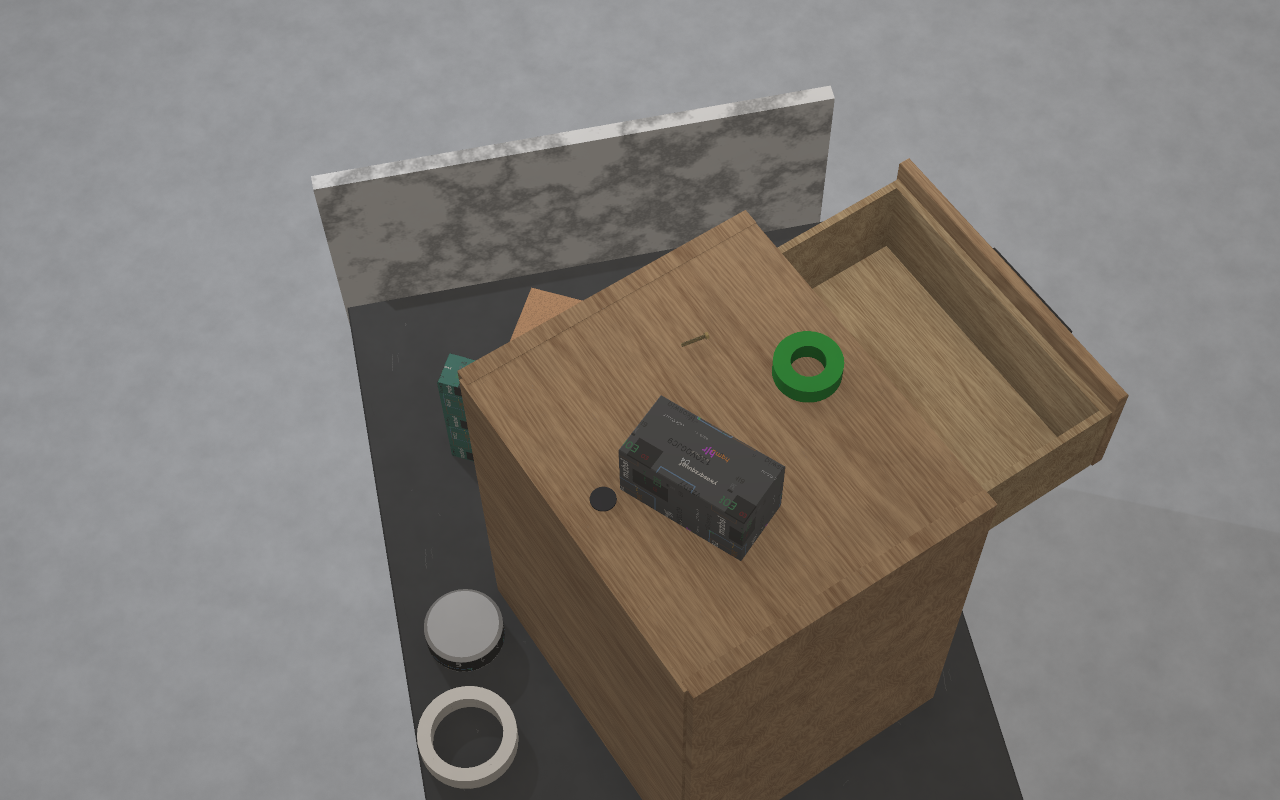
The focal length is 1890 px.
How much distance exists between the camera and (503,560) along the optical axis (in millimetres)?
1961

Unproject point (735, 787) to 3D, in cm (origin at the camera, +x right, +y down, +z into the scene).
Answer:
(9.2, 37.4, 182.3)

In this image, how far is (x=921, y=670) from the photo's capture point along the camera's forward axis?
6.234 feet

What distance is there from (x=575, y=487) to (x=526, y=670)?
45.8 cm

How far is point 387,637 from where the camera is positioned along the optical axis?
2835 millimetres

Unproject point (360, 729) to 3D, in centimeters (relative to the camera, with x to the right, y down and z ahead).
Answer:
(-40.8, 48.1, 276.3)

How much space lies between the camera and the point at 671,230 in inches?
95.44

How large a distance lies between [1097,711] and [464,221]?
3.930ft

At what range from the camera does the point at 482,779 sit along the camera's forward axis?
1.95 meters

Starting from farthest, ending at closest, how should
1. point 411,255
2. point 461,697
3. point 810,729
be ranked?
point 411,255 > point 461,697 > point 810,729

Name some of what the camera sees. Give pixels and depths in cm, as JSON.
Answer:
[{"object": "box", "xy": [701, 477], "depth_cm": 155.9}]

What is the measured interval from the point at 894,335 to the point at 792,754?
1.395 ft

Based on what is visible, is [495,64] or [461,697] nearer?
[461,697]

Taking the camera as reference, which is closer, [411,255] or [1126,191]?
[411,255]

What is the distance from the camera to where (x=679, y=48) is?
3.40 metres

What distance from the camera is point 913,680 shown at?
1.91 meters

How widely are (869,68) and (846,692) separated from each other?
1.81 meters

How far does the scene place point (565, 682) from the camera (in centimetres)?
200.8
